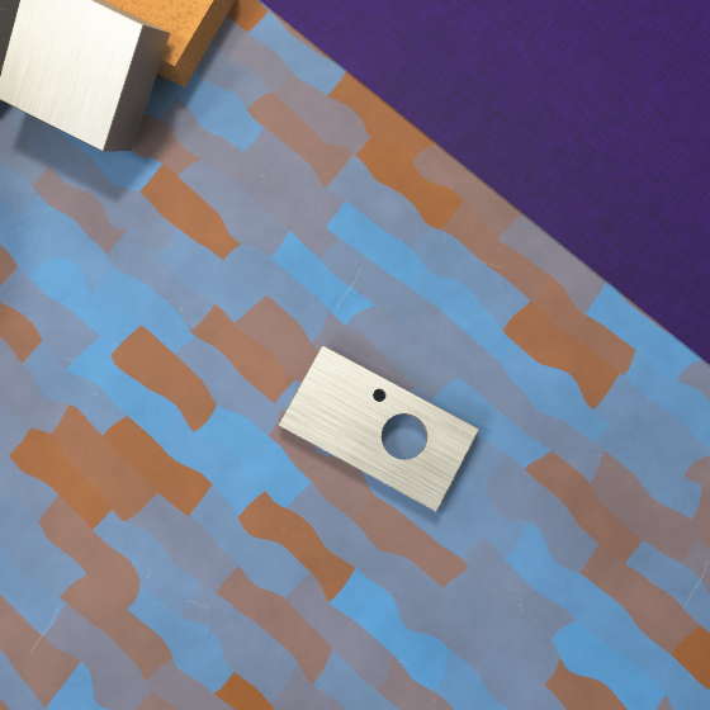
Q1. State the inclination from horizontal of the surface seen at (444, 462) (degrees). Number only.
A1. 0

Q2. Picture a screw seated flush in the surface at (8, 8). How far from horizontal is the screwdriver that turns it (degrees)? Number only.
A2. 61

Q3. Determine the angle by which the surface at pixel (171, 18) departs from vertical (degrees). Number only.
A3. 90

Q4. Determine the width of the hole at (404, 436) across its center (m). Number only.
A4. 0.026

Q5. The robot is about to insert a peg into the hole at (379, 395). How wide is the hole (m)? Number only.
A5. 0.007

